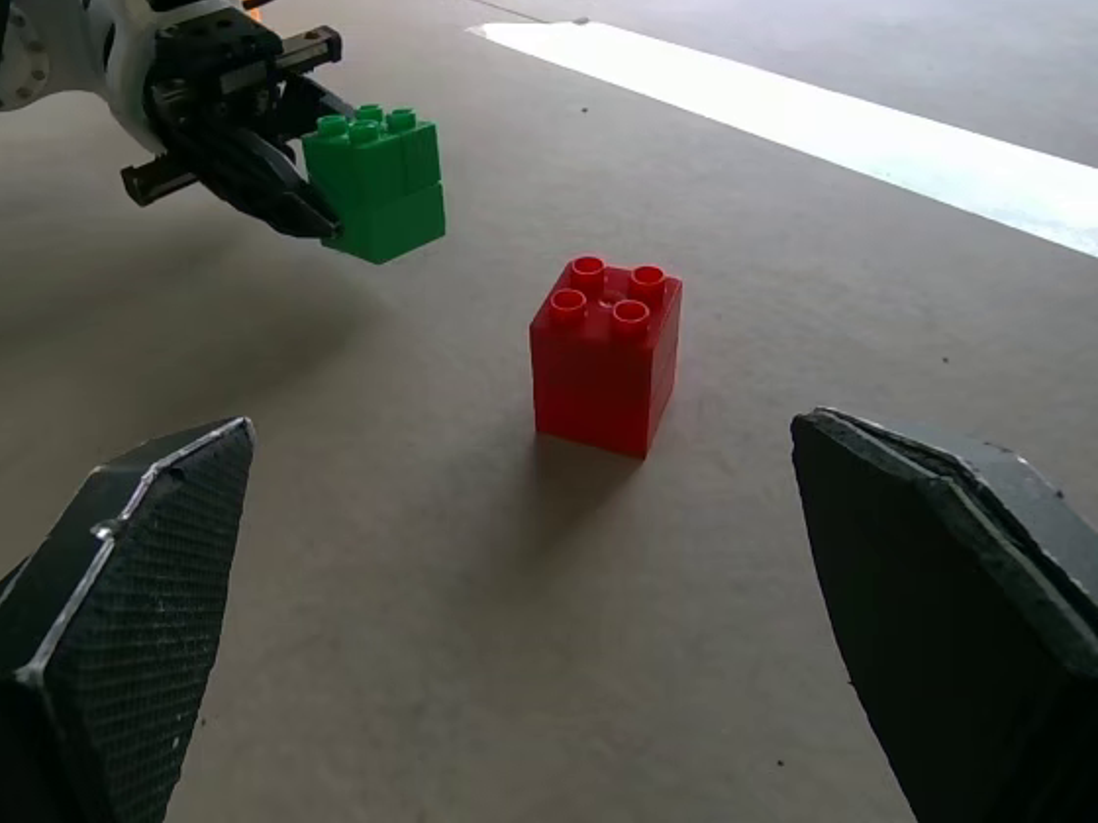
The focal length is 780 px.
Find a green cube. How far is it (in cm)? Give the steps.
Pixel: (373, 165)
Opposite edges: (362, 109), (395, 258)
Span in the image = √((395 - 362)² + (258 - 109)²) = 153 px
Actual span ≈ 4.9 cm
Depth = focal length × actual span / span in the image = 780 × 4.9 / 153 = 25.0 cm
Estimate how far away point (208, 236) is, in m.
0.32
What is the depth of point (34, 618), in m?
0.06
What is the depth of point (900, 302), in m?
0.24
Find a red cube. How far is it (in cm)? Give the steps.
Pixel: (608, 322)
Opposite edges: (588, 443), (615, 269)
Span in the image = √((615 - 588)² + (443 - 269)²) = 176 px
Actual span ≈ 4.6 cm
Depth = focal length × actual span / span in the image = 780 × 4.6 / 176 = 20.4 cm
